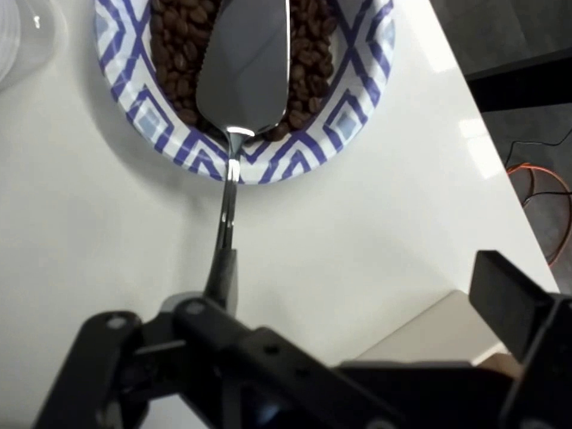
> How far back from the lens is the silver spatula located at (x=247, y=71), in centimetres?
About 22.9 cm.
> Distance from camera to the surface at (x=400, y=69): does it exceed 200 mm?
Yes.
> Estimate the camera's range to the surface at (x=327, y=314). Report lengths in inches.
About 11.3 in.
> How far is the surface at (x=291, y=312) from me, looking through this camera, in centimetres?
About 28.3 cm.
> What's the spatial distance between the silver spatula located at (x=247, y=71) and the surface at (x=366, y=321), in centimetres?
About 17.6 cm.
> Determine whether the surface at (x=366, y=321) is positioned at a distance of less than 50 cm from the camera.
Yes.
